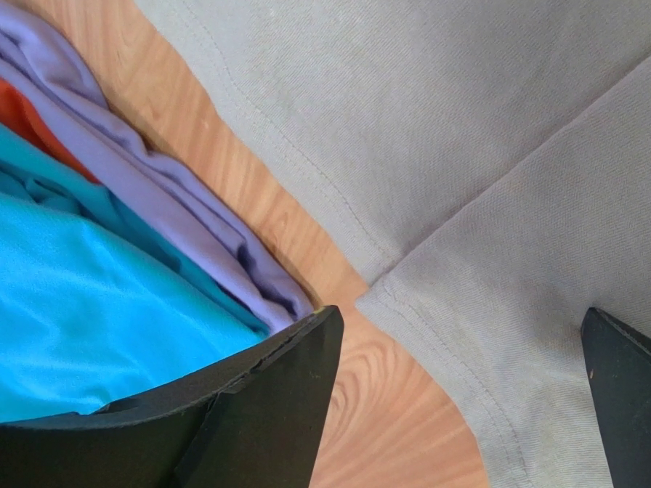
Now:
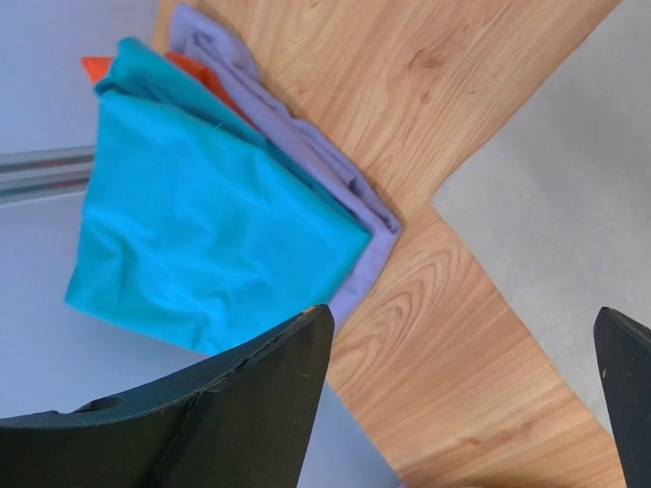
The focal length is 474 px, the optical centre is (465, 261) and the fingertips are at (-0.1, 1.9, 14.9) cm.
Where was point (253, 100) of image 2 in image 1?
[85, 135]
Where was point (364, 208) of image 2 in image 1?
[254, 293]
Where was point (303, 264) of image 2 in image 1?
[187, 366]
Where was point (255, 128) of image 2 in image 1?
[89, 178]
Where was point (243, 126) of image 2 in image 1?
[67, 180]
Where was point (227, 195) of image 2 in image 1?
[59, 283]
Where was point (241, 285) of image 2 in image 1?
[120, 381]
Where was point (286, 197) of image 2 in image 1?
[142, 287]
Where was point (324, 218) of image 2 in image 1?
[195, 315]
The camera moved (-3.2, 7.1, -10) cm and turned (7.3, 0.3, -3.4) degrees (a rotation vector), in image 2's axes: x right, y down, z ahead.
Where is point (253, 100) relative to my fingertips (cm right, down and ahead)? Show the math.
Same point in image 1: (85, 135)
Lens distortion: small
Without the rotation = (85, 135) rotated by (-7.3, -0.3, 3.4) degrees = (98, 176)
Disparity in x = 98 − 253 = -155 px
Pixels from centre = 98 − 465 = -367 px
Depth = (focal length × move right − pixels from centre × move ahead) / disparity = (474 × (-3.2) − (-367) × (-10)) / (-155) = (-1516.8 − 3670) / (-155) = -5186.8 / (-155) = 33.5 cm
Right of the camera ≈ -15.1 cm
Down from the camera ≈ -11.5 cm
Offset = (right, down, depth) − fingertips = (-15.1, -11.5, 33.5) − (-0.1, 1.9, 14.9) = (-15.0, -13.4, 18.6) cm
Between the fingers? no
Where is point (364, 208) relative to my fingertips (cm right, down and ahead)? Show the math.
Same point in image 1: (254, 293)
Lens distortion: small
Without the rotation = (254, 293) rotated by (-7.3, -0.3, 3.4) degrees = (244, 342)
Disparity in y = 342 − 208 = 134 px
Pixels from centre = 342 − 261 = 81 px
Depth = (focal length × move down − pixels from centre × move ahead) / disparity = (474 × 7.1 − 81 × (-10)) / 134 = (3365.4 − (-810)) / 134 = 4175.4 / 134 = 31.2 cm
Right of the camera = (x − centre x) × depth / focal length = (364 − 465) × 31.2 / 474 = -6.6 cm
Down from the camera = (y − centre y) × depth / focal length = (208 − 261) × 31.2 / 474 = -3.5 cm
Offset = (right, down, depth) − fingertips = (-6.6, -3.5, 31.2) − (-0.1, 1.9, 14.9) = (-6.5, -5.4, 16.3) cm
Between the fingers? no
